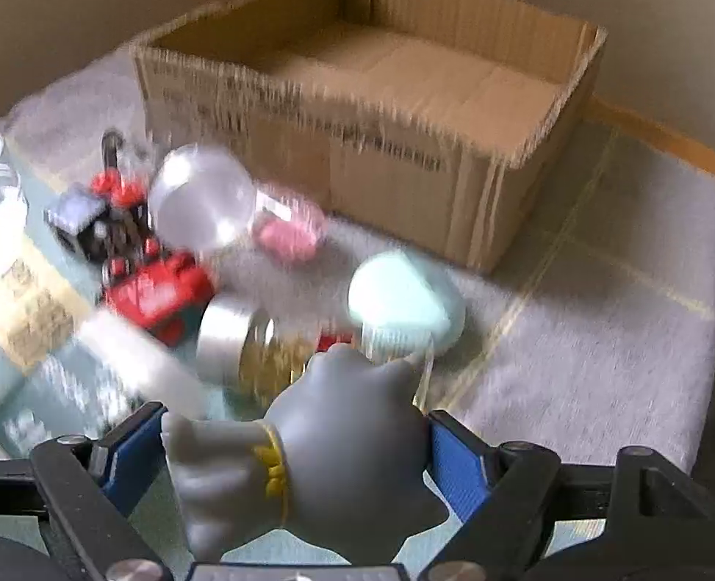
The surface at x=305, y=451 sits 0.111 m from the camera.
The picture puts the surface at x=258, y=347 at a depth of 0.212 m.
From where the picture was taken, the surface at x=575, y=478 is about 0.086 m away.
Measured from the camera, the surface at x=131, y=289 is 0.239 m away.
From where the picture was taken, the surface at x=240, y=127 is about 0.302 m away.
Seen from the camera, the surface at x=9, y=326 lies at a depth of 0.255 m.
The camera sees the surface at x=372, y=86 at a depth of 0.383 m.
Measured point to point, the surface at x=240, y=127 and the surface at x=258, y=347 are 0.149 m apart.
